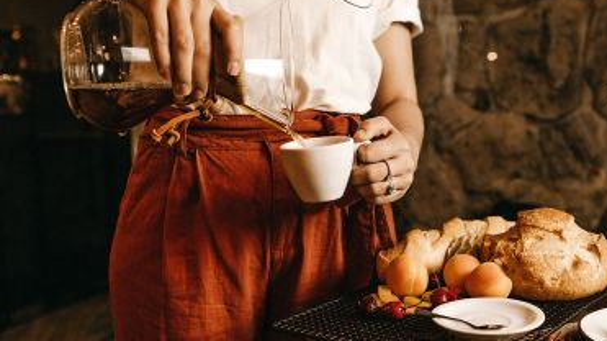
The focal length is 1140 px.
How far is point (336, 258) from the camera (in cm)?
120.7
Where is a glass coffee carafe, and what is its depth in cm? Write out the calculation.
Location: (134, 76)
Endpoints: (61, 61), (293, 71)
Size in pixels = sqrt((293 - 61)**2 + (71 - 61)**2) = 232 px
Real size ~ 19.3 cm
Depth = focal length * real size / size in pixels = 1140 * 19.3 / 232 = 94.8 cm
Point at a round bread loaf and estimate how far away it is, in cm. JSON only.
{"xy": [552, 256], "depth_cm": 117.6}
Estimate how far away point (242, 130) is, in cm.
117.2
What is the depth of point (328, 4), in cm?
123.5
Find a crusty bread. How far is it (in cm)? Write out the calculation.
Location: (442, 243)
Endpoints: (377, 263), (512, 222)
Size in pixels = sqrt((512 - 377)**2 + (263 - 222)**2) = 141 px
Real size ~ 15.6 cm
Depth = focal length * real size / size in pixels = 1140 * 15.6 / 141 = 126.1 cm
